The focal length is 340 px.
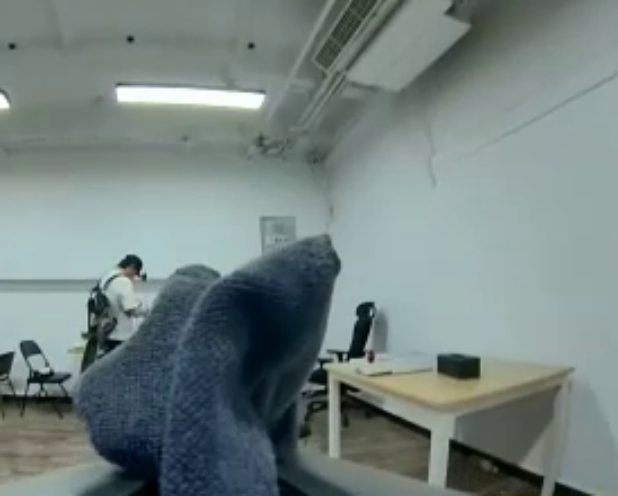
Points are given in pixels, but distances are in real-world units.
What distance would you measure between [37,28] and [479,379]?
152.11 inches

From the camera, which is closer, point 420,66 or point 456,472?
point 456,472

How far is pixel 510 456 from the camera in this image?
1.947 metres

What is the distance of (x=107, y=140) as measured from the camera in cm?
358.2

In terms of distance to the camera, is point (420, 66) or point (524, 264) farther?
point (420, 66)

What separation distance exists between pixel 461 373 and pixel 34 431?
334.9 cm

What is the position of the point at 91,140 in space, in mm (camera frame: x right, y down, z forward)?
(-2506, -1350, 3408)

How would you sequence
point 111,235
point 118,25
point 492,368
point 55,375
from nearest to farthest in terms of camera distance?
point 492,368
point 118,25
point 55,375
point 111,235

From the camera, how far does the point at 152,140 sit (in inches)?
146.22

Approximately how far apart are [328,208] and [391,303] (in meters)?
1.728

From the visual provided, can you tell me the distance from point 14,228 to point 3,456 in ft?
8.662

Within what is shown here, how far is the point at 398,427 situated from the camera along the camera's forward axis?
2976mm

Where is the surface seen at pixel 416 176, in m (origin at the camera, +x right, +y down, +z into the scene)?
(0.940, -0.615, 3.021)

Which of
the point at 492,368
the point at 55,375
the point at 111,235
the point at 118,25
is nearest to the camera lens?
the point at 492,368

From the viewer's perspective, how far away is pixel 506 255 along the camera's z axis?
2197mm

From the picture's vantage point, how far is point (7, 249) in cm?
292.8

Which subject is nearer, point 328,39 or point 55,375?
point 328,39

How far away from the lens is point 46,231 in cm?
315.8

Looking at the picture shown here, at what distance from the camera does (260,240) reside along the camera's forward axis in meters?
4.186

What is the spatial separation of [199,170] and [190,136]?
19.94 inches

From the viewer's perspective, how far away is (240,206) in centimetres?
414.8

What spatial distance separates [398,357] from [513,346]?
2.749 feet

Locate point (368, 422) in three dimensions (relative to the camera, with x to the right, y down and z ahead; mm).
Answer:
(637, 1659, 3115)
